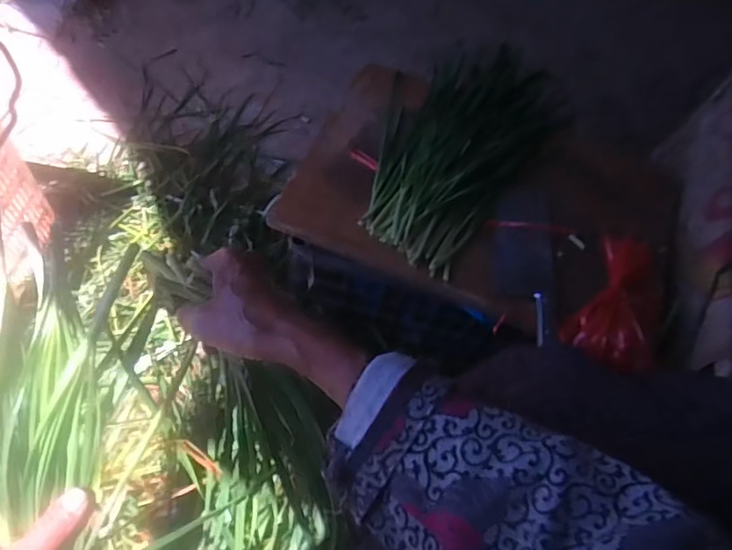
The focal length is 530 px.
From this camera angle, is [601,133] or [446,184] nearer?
[446,184]

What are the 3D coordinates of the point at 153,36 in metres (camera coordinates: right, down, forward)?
(-0.518, -0.580, 1.299)

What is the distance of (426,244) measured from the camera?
0.670 meters

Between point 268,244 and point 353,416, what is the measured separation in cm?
66.9

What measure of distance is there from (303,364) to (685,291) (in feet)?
1.846

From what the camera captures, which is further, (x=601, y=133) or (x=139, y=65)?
(x=601, y=133)

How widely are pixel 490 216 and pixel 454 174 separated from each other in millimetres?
75

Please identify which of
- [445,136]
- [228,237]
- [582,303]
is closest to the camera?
[582,303]

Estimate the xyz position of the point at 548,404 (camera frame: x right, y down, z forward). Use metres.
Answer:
(0.128, 0.091, 0.376)

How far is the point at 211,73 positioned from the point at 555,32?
34.80 inches

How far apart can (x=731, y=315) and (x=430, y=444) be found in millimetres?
468

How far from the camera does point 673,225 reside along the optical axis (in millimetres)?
806

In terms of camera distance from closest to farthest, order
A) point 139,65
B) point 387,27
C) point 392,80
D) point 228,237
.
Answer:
point 392,80 < point 228,237 < point 139,65 < point 387,27

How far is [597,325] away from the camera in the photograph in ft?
2.130

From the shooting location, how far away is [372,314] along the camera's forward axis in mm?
816

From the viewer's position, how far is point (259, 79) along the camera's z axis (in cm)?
126.1

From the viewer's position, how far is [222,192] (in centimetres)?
105.6

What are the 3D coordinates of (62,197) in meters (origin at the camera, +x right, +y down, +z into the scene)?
(-0.584, -0.150, 1.028)

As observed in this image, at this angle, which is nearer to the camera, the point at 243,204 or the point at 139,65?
the point at 243,204

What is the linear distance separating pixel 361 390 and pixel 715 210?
2.056 feet

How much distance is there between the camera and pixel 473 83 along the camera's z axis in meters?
0.854

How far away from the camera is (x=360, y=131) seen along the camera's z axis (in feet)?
2.594

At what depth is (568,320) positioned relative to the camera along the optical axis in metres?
0.649
